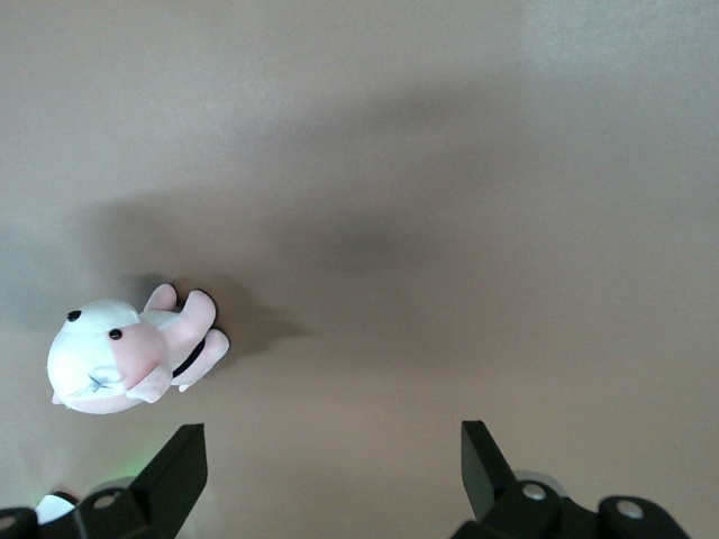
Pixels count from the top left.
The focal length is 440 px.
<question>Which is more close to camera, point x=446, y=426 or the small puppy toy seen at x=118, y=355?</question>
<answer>small puppy toy seen at x=118, y=355</answer>
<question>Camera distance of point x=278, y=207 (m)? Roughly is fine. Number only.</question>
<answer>0.44</answer>
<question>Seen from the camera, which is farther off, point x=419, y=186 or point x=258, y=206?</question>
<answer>point x=258, y=206</answer>
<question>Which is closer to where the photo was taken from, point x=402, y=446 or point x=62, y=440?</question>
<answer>point x=402, y=446</answer>
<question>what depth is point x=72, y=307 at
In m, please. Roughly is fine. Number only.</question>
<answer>0.63</answer>
